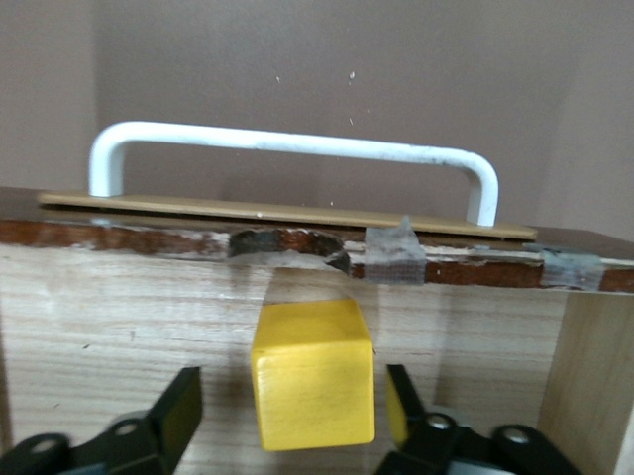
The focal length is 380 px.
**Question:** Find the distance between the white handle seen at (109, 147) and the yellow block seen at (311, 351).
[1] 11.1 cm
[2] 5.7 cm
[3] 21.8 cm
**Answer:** [1] 11.1 cm

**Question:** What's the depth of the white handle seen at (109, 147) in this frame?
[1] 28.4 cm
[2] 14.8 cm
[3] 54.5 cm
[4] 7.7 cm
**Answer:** [2] 14.8 cm

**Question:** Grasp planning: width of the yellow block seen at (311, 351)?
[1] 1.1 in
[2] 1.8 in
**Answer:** [2] 1.8 in

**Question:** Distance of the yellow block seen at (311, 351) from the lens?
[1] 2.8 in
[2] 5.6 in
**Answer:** [2] 5.6 in

